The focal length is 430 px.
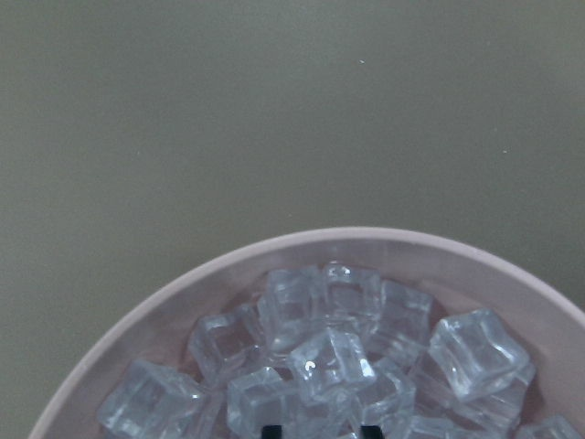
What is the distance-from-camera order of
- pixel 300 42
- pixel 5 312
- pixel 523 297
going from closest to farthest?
pixel 523 297, pixel 5 312, pixel 300 42

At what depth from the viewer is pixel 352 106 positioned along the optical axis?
231 mm

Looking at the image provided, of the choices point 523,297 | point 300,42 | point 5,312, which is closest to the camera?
point 523,297

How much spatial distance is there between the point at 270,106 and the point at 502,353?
160 millimetres

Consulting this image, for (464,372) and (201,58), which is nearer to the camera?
(464,372)

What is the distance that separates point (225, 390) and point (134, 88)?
0.527ft

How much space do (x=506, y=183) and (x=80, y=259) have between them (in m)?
0.226

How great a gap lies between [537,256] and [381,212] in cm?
8.7

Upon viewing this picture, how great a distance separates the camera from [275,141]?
8.89 inches

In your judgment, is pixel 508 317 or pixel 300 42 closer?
pixel 508 317

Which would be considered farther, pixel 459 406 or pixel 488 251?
pixel 488 251

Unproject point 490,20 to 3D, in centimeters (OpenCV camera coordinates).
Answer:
(11.3, -11.6, 24.3)

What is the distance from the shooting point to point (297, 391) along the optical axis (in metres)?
0.156

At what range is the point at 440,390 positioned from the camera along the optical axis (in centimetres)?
16.2

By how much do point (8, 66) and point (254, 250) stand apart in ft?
0.640

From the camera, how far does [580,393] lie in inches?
5.66

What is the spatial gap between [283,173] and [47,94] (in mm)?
131

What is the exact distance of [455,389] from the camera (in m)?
0.148

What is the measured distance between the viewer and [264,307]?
0.507 ft

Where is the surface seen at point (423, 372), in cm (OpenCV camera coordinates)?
(5.0, 5.8, 16.4)

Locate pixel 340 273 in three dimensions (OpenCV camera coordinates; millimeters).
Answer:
(17, 19, 156)

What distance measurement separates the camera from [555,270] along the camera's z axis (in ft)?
0.739

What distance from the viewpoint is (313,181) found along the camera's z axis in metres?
0.224
